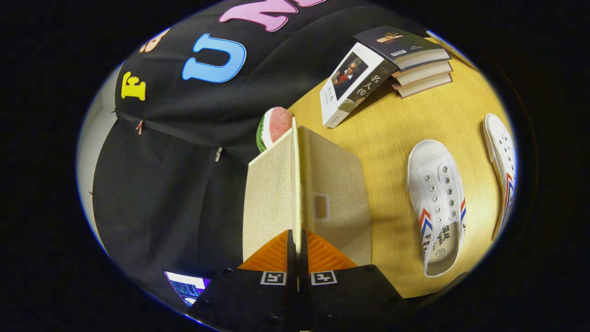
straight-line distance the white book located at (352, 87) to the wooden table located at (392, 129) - 13.5 cm
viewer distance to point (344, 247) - 17.8 cm
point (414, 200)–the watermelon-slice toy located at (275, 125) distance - 50.1 cm
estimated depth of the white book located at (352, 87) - 26.9 cm
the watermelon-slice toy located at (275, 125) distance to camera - 52.8 cm
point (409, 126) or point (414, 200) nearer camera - point (414, 200)
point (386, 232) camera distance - 23.2 cm
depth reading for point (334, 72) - 36.4 cm
